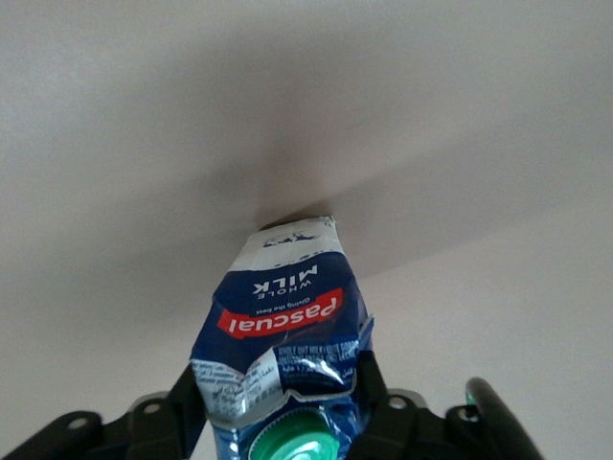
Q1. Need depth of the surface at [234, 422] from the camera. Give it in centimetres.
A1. 12.6

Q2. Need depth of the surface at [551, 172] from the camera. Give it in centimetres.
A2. 28.0

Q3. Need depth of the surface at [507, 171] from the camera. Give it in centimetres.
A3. 28.1

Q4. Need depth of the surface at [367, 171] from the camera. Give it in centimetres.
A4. 28.4

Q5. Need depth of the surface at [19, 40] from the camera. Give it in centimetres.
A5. 24.4

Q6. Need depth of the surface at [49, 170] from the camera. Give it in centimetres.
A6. 29.2

